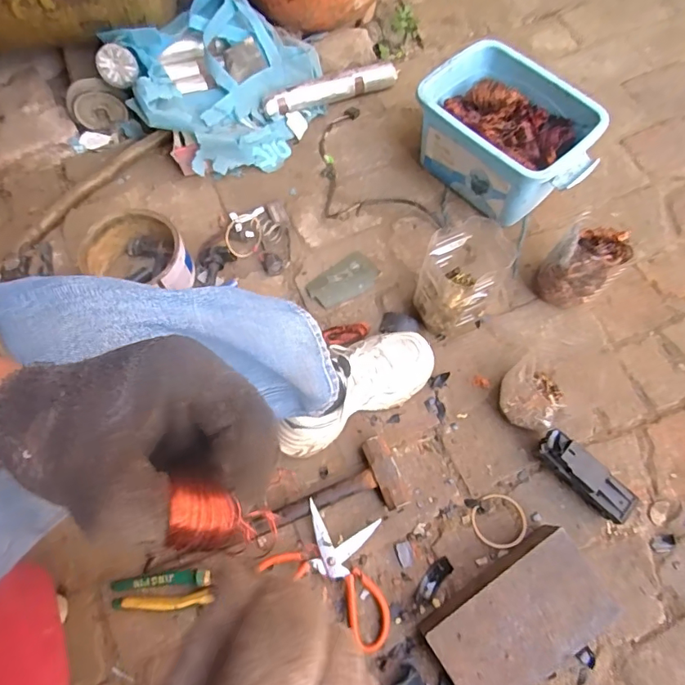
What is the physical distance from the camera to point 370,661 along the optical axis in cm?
61.4

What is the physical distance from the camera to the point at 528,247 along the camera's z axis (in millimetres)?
827

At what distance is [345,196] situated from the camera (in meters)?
0.888

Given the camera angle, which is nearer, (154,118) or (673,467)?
(673,467)

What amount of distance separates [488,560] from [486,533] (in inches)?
1.33

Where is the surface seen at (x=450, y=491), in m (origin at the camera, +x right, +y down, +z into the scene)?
(0.153, 0.211, 0.690)

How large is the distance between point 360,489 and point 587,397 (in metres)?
0.363

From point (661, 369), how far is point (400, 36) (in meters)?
0.819

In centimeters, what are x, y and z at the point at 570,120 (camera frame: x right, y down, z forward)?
(35.9, -35.0, 76.8)

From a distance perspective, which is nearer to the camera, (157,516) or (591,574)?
(157,516)

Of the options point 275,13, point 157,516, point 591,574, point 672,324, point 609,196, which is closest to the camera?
point 157,516

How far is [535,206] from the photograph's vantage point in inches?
32.65

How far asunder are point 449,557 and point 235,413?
1.893 feet

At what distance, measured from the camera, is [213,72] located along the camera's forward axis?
0.865 metres

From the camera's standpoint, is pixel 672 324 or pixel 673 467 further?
pixel 672 324

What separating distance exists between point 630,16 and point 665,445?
885 millimetres

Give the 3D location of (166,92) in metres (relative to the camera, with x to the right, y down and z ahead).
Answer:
(-0.301, -0.427, 0.833)

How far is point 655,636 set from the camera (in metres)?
0.613

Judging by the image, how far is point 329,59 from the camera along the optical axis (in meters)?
0.971

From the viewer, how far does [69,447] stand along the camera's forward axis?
0.172 meters

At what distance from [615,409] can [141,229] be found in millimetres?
799

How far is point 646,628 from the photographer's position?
0.617m

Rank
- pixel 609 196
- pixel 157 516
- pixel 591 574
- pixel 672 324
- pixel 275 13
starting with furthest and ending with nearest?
pixel 275 13, pixel 609 196, pixel 672 324, pixel 591 574, pixel 157 516
